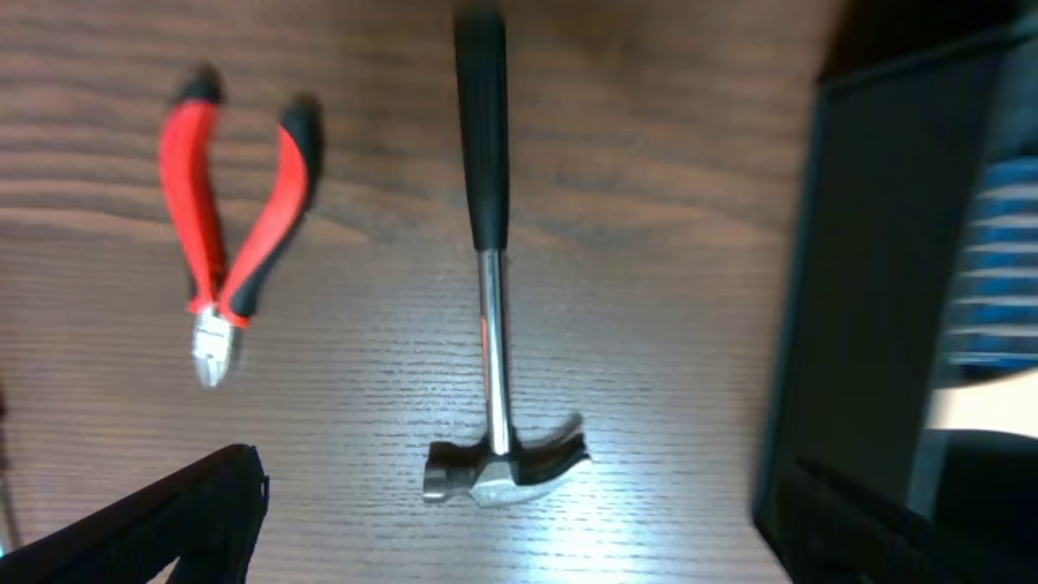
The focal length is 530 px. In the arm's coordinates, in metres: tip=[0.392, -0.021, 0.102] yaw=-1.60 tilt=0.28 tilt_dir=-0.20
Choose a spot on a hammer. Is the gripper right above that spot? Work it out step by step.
Hammer: at (498, 471)
Going straight down, the gripper lands at: (506, 328)
Offset right in the image: about -0.003 m
Offset up in the image: about -0.055 m
Image right, in the arm's axes = (cos(yaw), sin(yaw)) = (cos(-1.60), sin(-1.60)) = (-0.029, -1.000)
Image up, in the arm's axes = (-sin(yaw), cos(yaw)) = (1.000, -0.029)
Move = offset right * image right + offset up * image up = -0.003 * (-0.029, -1.000) + (-0.055) * (1.000, -0.029) = (-0.055, 0.005) m
New position = tip + move = (0.392, -0.021) + (-0.055, 0.005) = (0.337, -0.016) m
Distance to move = sqrt((-0.055)^2 + 0.005^2) = 0.055 m
Lined up (within 0.02 m)? 0.055 >= 0.02, so no
